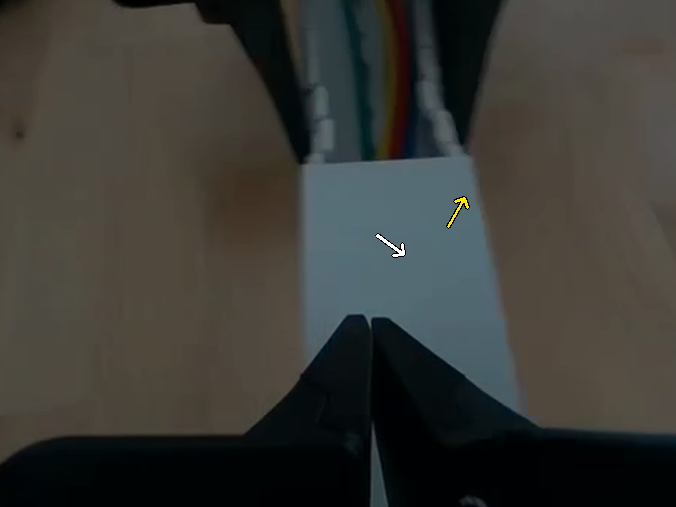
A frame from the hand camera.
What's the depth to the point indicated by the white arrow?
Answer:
About 13.3 cm from the camera.
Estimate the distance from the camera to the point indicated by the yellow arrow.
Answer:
The depth is 14.0 cm.
